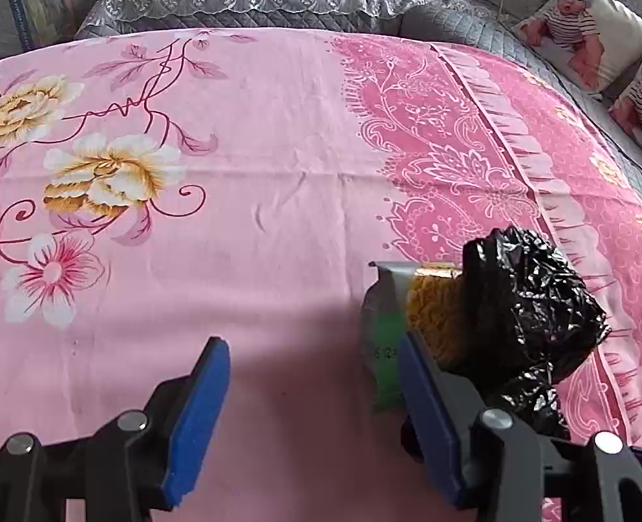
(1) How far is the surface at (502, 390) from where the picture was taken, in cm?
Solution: 13.0cm
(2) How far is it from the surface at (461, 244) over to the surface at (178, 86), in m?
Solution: 0.252m
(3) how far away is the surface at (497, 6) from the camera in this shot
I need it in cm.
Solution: 132.0cm
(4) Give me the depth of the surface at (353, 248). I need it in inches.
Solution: 8.9in
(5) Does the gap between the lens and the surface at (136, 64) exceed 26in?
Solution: No
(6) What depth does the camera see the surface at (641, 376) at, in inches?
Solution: 7.9in
